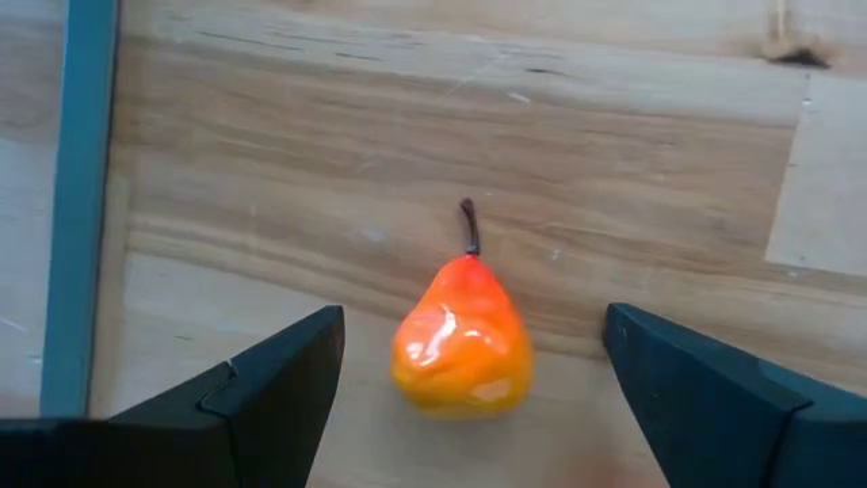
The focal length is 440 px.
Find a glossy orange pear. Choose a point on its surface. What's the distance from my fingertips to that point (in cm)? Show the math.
Where the fingertips would meet: pixel (486, 319), depth ≈ 10.9 cm
Glossy orange pear: pixel (461, 338), depth ≈ 9.6 cm
Forward = object depth - fingertip depth = 9.6 - 10.9 = -1.3 cm
Right of the fingertips ≈ -0.7 cm
Down from the fingertips ≈ 0.2 cm
Total distance = √(forward² + right² + down²) = √((-1.3)² + (-0.7)² + 0.2²) = 1.5 cm
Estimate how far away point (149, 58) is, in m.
0.122
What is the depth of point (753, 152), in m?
0.104
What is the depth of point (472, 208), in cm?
11.4
